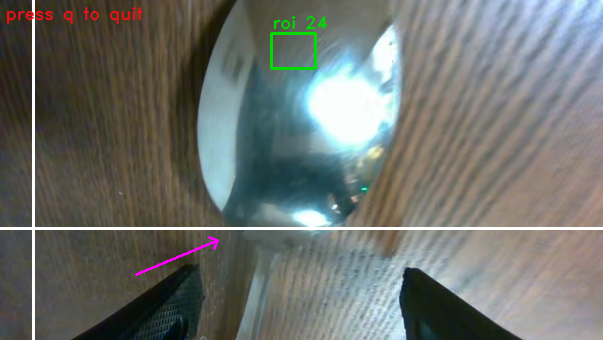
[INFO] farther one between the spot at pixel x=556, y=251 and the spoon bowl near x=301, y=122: the spot at pixel x=556, y=251
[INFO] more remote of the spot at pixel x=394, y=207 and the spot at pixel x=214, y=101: the spot at pixel x=394, y=207
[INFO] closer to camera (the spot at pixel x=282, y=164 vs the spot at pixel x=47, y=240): the spot at pixel x=282, y=164
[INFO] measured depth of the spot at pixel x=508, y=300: 0.11 meters
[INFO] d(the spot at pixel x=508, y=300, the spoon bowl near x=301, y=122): 0.11 meters
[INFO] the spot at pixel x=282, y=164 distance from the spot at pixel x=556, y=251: 0.10 meters
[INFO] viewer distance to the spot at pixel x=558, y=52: 0.07 meters
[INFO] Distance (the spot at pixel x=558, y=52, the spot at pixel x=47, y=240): 0.14 meters
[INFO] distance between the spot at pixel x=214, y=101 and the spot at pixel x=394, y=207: 0.06 meters
